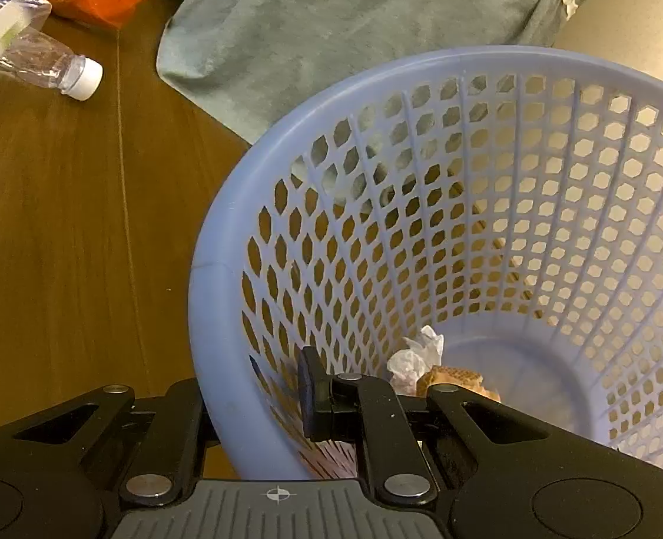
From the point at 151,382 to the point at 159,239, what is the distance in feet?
0.34

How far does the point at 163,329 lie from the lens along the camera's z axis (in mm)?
228

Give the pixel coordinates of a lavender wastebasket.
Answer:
(484, 92)

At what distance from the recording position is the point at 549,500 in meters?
0.05

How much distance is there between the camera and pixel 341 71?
15.69 inches

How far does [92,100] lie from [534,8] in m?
0.45

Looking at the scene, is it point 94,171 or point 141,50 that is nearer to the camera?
point 94,171

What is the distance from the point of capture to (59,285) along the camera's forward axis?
7.46 inches

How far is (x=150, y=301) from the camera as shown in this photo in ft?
0.76

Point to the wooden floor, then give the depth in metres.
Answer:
[43, 228], 0.200 metres

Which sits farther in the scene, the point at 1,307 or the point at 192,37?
the point at 192,37

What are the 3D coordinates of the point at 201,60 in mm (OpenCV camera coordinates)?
(-132, -223, 406)

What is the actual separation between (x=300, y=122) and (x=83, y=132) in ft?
0.75

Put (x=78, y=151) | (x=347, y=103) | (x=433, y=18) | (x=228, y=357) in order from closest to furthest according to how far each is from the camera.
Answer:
(x=228, y=357), (x=347, y=103), (x=78, y=151), (x=433, y=18)

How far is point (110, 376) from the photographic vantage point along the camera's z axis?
0.611 ft

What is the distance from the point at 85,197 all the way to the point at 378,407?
23.6 centimetres

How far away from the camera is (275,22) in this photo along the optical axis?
39.5 cm

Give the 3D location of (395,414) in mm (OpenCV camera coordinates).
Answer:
(13, 27, 78)

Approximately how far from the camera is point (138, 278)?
235mm
